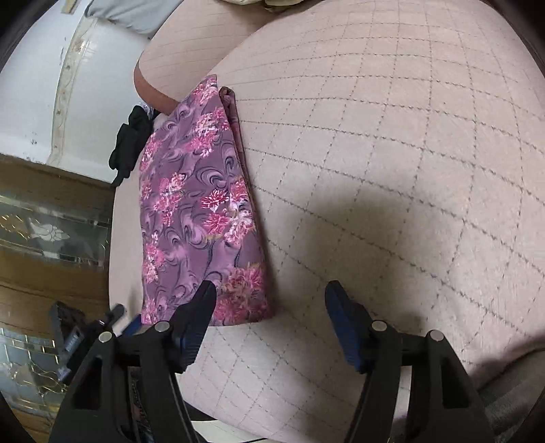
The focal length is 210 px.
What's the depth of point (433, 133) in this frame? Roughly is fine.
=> 9 cm
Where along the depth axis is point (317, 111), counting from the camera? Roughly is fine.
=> 15 cm
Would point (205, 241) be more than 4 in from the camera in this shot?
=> Yep
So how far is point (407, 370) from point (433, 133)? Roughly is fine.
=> 14 cm
